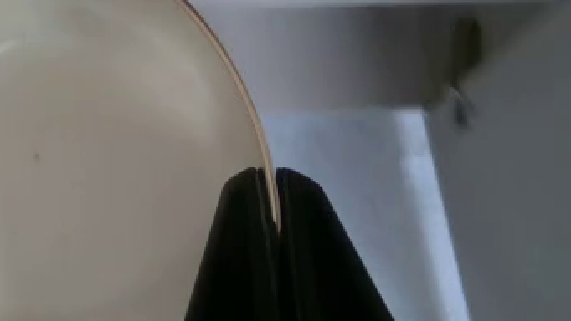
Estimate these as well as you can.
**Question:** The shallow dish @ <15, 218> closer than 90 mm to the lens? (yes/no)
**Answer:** No.

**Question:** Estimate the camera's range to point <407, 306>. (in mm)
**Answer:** 736 mm.

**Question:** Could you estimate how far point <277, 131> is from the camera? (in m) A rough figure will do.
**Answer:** 0.75 m.

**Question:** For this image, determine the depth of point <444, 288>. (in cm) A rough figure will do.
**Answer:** 74 cm.

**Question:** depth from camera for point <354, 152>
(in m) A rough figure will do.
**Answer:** 0.76 m.

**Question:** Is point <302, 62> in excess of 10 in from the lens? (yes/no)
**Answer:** Yes.

